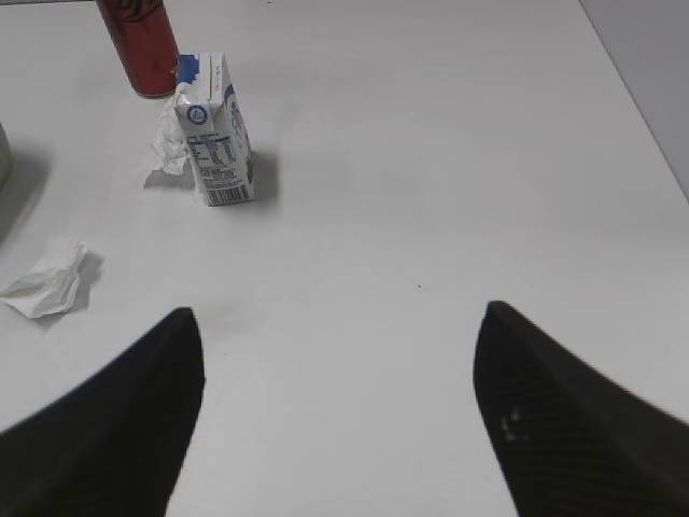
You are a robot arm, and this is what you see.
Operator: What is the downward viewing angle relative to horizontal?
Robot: around 55 deg
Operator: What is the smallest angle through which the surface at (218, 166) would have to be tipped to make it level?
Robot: around 88 deg
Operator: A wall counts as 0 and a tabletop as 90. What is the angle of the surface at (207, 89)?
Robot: around 82 deg
